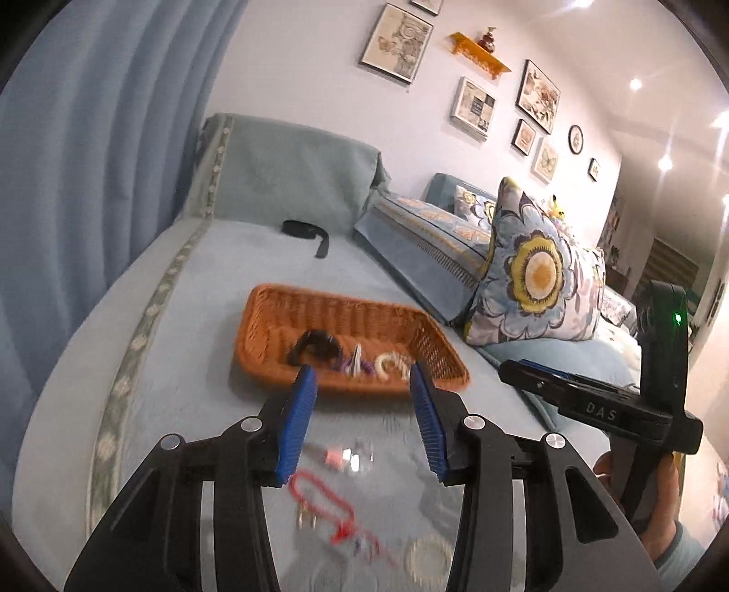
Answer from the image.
Can you tell if the blue sofa cover at <192, 364> is more than 30 inches away from the camera?
A. Yes B. No
=> B
How far is the spot at <338, 180> from where the picture was taken?
A. 24.1 inches B. 44.5 inches
=> B
Would you say the spot at <285, 201> is behind the spot at <349, 318>, depth-wise, from the camera's view?
A. Yes B. No
=> A
depth of the spot at <562, 178> relative to the spot at <546, 381>, how much more
A. 37.6 inches B. 21.9 inches C. 64.3 inches D. 110.2 inches
=> C
